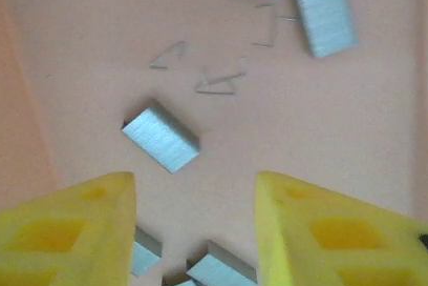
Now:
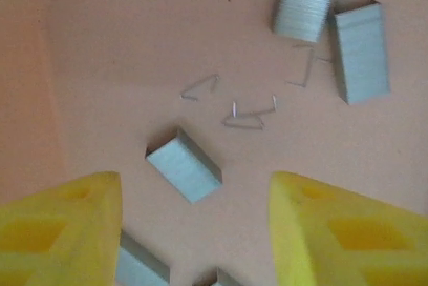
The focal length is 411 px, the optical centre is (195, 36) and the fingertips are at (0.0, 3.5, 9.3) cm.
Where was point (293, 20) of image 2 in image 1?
out of view
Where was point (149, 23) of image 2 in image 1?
out of view
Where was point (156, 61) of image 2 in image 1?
[123, 33]
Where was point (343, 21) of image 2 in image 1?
out of view
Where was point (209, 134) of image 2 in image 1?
[183, 103]
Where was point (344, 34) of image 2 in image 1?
out of view
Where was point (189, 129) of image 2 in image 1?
[163, 100]
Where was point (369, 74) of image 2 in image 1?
[333, 27]
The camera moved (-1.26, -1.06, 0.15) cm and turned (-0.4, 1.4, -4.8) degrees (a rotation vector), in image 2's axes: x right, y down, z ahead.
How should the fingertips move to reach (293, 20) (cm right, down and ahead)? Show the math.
In image 1: out of view, so can't triangulate
Depth: about 10.5 cm
Right of the camera = (x - centre x) * depth / focal length = (293 - 195) * 10.5 / 411 = 2.5 cm
Down from the camera = (y - centre y) * depth / focal length = (20 - 36) * 10.5 / 411 = -0.4 cm
From the fingertips = (right, down, depth) - fingertips = (2.5, -0.4, 10.5) - (0.0, 3.5, 9.3) = (2.5, -3.9, 1.2) cm
Between the fingers? no
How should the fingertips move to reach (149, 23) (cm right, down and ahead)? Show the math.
In image 1: out of view, so can't triangulate
Depth: about 11.0 cm
Right of the camera = (x - centre x) * depth / focal length = (149 - 195) * 11.0 / 411 = -1.2 cm
Down from the camera = (y - centre y) * depth / focal length = (23 - 36) * 11.0 / 411 = -0.3 cm
From the fingertips = (right, down, depth) - fingertips = (-1.2, -0.3, 11.0) - (0.0, 3.5, 9.3) = (-1.2, -3.8, 1.7) cm
Between the fingers? no
